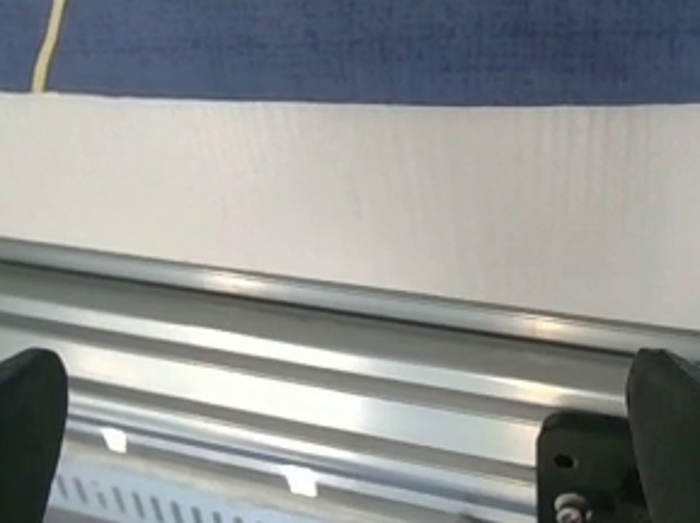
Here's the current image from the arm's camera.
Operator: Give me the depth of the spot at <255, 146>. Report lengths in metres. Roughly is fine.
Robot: 0.32 m
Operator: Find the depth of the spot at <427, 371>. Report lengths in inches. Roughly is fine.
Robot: 13 in
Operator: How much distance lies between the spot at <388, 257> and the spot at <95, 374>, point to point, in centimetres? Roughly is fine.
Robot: 16 cm
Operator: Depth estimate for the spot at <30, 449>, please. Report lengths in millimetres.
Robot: 135 mm
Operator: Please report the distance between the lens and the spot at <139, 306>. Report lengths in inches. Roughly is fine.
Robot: 15 in
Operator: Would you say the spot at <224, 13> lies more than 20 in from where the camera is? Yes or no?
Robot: no
